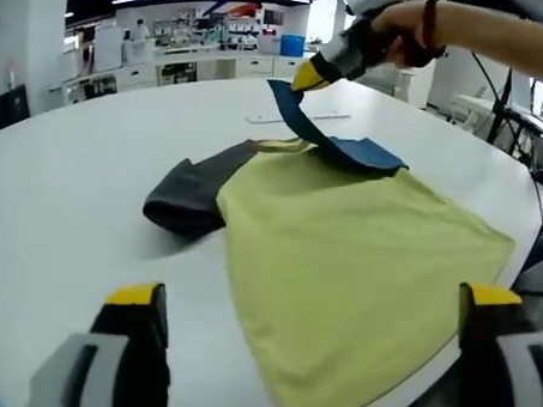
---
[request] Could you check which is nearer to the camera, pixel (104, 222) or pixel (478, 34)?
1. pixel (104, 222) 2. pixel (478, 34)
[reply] 2.
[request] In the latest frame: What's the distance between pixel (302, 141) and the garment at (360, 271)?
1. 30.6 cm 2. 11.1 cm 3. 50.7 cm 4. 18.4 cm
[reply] 1.
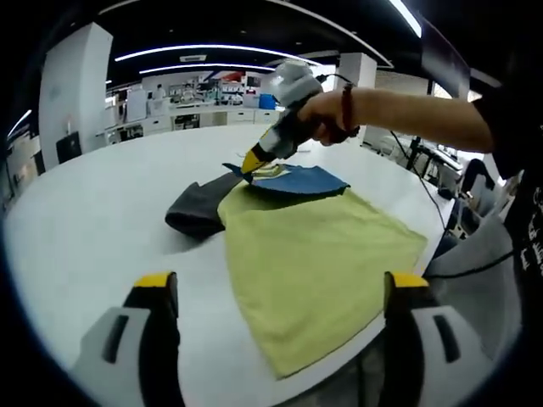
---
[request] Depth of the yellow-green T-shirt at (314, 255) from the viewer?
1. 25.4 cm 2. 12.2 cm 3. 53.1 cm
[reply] 1.
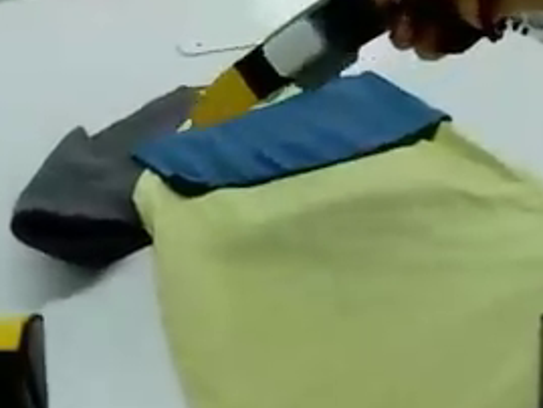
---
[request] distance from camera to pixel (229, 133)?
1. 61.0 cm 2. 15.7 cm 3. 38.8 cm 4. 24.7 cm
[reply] 3.
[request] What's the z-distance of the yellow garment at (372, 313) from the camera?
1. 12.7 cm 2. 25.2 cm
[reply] 2.
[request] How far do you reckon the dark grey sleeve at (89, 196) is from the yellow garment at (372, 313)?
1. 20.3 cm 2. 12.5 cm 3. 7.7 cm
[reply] 1.
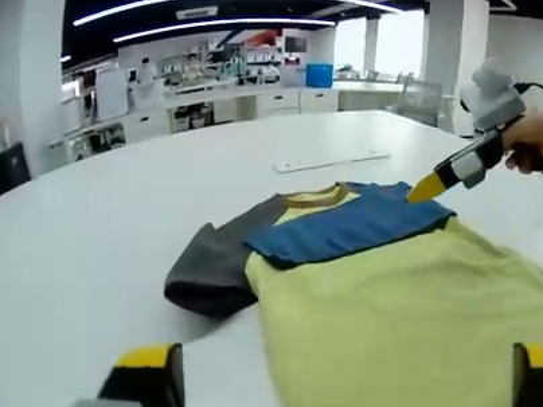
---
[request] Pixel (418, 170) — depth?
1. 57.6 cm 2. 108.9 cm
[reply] 1.
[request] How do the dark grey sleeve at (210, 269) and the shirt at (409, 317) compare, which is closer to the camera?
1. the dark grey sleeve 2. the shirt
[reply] 2.
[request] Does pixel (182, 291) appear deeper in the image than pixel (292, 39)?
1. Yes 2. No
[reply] 2.
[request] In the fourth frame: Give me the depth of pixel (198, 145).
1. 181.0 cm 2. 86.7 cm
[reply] 2.
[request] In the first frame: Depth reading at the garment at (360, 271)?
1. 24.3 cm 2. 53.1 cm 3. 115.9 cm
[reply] 1.
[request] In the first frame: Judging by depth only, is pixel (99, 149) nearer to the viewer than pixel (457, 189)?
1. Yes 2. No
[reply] 2.
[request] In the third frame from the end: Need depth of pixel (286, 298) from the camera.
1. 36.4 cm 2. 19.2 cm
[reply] 2.
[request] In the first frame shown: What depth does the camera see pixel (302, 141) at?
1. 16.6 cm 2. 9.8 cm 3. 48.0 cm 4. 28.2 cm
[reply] 3.
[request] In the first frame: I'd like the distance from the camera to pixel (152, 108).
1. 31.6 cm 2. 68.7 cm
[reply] 2.
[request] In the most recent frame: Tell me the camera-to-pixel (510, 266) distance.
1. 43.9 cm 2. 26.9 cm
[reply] 2.
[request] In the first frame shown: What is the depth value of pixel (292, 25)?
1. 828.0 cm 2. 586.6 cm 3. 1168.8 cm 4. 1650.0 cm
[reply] 2.
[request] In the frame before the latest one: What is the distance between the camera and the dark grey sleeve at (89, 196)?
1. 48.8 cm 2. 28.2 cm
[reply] 2.
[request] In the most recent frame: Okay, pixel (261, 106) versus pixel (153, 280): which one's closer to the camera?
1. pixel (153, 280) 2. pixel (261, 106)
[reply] 1.
